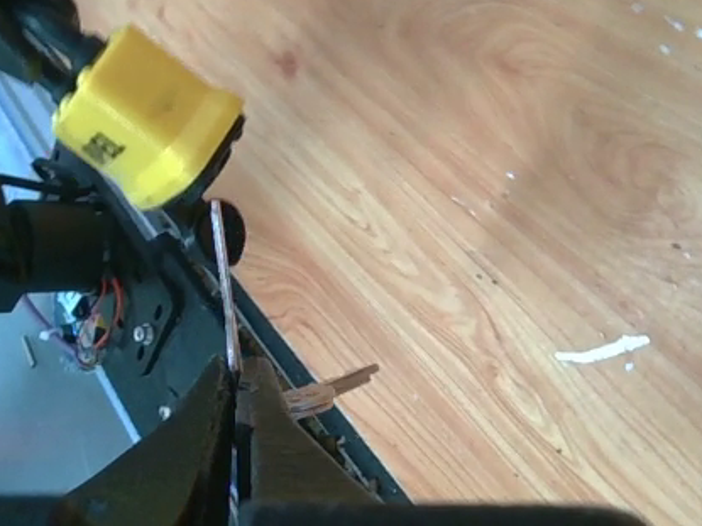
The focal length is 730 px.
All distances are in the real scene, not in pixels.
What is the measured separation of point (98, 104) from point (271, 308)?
233 millimetres

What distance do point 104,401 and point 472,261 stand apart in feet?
1.067

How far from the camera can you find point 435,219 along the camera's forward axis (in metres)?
0.312

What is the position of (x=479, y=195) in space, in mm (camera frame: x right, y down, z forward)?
(50, -27, 297)

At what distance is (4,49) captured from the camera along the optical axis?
16.0 cm

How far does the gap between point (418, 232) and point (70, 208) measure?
263mm

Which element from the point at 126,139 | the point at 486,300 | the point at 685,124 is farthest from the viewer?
the point at 486,300

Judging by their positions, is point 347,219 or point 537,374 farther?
point 347,219

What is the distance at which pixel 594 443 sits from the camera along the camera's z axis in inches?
10.47

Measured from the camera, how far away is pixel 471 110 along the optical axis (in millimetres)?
299

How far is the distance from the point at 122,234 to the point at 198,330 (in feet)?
0.309

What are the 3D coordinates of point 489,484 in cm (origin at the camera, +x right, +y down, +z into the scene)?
(5.5, 8.9, 29.6)

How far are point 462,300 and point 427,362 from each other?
3.3cm

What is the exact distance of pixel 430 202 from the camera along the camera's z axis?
12.36 inches

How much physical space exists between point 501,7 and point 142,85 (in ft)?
0.567

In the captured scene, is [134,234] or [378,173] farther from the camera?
[134,234]

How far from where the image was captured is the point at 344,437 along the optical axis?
1.160ft

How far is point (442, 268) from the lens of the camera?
31.0cm

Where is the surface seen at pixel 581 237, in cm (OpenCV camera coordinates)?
(8.1, -0.9, 26.9)

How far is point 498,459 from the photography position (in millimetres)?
293

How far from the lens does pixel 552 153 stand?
276mm

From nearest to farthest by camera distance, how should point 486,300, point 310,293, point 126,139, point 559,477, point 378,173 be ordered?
point 126,139, point 559,477, point 486,300, point 378,173, point 310,293

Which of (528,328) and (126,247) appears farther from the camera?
(126,247)
